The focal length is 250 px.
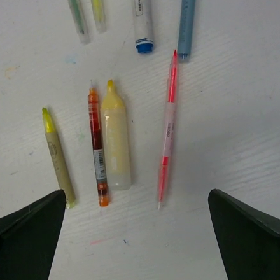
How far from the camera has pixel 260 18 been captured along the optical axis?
0.207 meters

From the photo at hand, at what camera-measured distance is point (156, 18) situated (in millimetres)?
223

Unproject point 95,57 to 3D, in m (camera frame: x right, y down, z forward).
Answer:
(-0.043, -0.078, 0.239)

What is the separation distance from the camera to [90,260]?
270mm

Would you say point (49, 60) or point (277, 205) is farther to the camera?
point (49, 60)

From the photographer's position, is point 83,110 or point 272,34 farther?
point 83,110

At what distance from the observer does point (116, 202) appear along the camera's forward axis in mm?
254

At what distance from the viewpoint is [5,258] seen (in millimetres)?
86

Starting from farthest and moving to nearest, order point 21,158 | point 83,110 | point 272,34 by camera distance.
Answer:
point 21,158 > point 83,110 > point 272,34

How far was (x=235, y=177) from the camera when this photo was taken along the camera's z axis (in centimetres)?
22.6

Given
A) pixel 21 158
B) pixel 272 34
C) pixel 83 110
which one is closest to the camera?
pixel 272 34

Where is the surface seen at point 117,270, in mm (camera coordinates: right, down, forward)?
(-24, 141, 264)

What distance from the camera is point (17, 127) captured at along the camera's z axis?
0.267 m

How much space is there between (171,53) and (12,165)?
20.6 centimetres

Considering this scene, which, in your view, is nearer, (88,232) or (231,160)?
(231,160)

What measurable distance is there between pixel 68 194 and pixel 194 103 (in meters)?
0.154

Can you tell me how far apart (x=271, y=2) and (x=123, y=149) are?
0.176 metres

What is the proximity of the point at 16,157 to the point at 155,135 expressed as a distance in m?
0.156

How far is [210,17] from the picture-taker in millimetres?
214

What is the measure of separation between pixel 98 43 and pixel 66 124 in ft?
0.279

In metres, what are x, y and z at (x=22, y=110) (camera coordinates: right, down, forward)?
(-0.124, -0.031, 0.263)

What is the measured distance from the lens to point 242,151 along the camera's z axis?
0.730 feet

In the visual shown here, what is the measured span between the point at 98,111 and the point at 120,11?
93 mm
